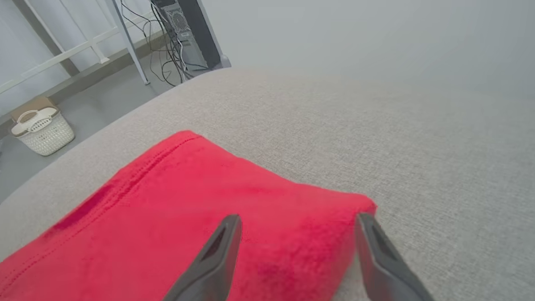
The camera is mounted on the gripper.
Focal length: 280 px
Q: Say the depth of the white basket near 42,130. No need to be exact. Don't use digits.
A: one hundred nine centimetres
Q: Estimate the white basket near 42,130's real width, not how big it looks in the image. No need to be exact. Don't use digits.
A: eighteen centimetres
